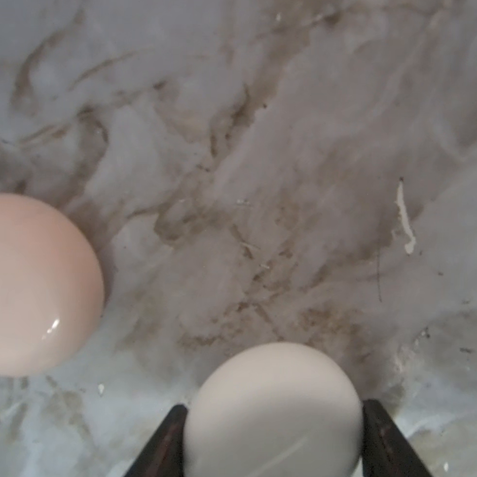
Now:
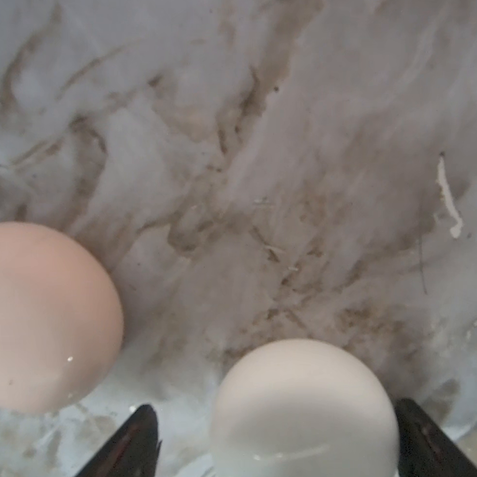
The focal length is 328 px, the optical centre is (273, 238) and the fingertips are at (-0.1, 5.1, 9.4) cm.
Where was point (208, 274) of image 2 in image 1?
[188, 263]
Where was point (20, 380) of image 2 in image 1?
[0, 341]
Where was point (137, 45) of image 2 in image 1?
[147, 53]
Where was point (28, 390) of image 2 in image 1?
[6, 352]
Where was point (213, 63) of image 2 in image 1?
[212, 76]
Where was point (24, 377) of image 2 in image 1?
[3, 339]
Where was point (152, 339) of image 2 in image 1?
[128, 320]
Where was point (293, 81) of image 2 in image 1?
[280, 101]
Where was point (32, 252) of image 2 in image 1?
[28, 223]
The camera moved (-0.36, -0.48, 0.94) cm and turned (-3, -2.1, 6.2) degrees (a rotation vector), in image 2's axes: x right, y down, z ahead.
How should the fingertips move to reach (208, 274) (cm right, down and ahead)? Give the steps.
Match in image 1: (188, 263)
Lens distortion: small
Corrected for the turn = (188, 263) rotated by (3, 2.1, -6.2) degrees = (203, 254)
Parallax in y = 254 - 274 = -20 px
Pixels from centre = 254 - 238 = 16 px
Depth = (focal length · move down - pixels from centre · move ahead) / parallax = (328 · (-0.48) - 16 · 0.94) / (-20) = (-157.44 - 15.04) / (-20) = -172.48 / (-20) = 8.6 cm
Right of the camera = (x - centre x) · depth / focal length = (208 - 273) · 8.6 / 328 = -1.7 cm
Down from the camera = (y - centre y) · depth / focal length = (274 - 238) · 8.6 / 328 = 0.9 cm
Offset = (right, down, depth) - fingertips = (-1.7, 0.9, 8.6) - (-0.1, 5.1, 9.4) = (-1.6, -4.2, -0.8) cm
Would the fingertips close on that exact spot? no
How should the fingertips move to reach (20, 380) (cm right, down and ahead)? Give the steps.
Match in image 1: (0, 341)
Lens distortion: small
Corrected for the turn = (0, 341) rotated by (3, 2.1, -6.2) degrees = (35, 347)
Parallax in y = 347 - 380 = -33 px
Pixels from centre = 347 - 238 = 109 px
Depth = (focal length · move down - pixels from centre · move ahead) / parallax = (328 · (-0.48) - 109 · 0.94) / (-33) = (-157.44 - 102.46) / (-33) = -259.9 / (-33) = 7.9 cm
Right of the camera ≈ -6.1 cm
Down from the camera ≈ 3.2 cm
Offset = (right, down, depth) - fingertips = (-6.1, 3.2, 7.9) - (-0.1, 5.1, 9.4) = (-6.0, -1.9, -1.5) cm
Would the fingertips close on that exact spot? no
